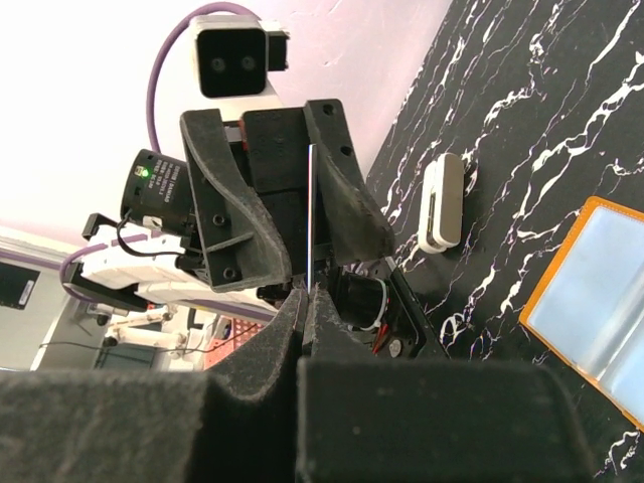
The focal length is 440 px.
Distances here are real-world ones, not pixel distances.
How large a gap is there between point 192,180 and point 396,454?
22.8 cm

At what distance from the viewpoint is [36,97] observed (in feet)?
2.090

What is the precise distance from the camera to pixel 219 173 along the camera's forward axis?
8.57 inches

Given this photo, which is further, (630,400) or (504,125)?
(504,125)

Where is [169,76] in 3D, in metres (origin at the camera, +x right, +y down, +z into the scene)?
(-0.227, -0.246, 0.656)

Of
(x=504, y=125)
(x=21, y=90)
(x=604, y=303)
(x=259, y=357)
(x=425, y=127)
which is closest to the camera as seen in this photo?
(x=259, y=357)

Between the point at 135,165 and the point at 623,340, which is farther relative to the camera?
the point at 135,165

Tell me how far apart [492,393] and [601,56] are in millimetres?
396

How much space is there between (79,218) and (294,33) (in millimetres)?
464

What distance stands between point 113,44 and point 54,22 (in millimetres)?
74

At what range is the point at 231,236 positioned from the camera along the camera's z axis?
0.229m

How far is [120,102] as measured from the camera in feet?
2.154

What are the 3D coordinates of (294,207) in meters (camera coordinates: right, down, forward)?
(-0.016, -0.020, 0.256)

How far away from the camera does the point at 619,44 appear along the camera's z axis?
1.051ft

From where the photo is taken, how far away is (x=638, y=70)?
299 mm

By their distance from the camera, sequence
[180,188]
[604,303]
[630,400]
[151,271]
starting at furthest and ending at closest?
1. [151,271]
2. [180,188]
3. [604,303]
4. [630,400]

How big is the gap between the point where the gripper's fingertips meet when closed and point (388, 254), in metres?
0.056

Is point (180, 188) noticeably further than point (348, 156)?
Yes

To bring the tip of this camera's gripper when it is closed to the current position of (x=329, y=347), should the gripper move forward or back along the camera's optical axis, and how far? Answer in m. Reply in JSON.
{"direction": "back", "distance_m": 0.059}

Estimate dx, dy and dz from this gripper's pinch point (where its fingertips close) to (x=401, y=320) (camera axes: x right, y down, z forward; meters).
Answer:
(0.093, 0.068, 0.331)

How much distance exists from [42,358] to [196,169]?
0.790 metres

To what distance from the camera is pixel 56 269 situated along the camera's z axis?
76.1 centimetres

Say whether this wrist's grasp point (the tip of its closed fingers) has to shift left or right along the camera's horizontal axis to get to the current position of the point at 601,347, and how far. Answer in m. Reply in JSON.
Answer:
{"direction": "right", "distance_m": 0.170}

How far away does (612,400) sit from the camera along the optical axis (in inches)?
9.56

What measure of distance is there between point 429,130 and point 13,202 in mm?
660

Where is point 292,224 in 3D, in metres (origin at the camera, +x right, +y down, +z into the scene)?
(-0.017, -0.010, 0.254)

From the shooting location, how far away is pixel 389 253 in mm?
192
